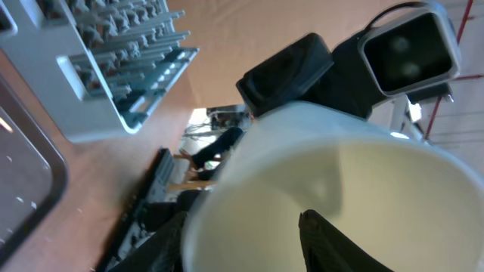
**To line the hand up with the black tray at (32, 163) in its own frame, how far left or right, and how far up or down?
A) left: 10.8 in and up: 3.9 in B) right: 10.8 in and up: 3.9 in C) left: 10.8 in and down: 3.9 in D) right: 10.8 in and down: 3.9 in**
C

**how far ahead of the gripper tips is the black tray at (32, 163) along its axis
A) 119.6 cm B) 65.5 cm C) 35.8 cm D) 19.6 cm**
D

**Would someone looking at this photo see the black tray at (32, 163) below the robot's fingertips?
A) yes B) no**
B

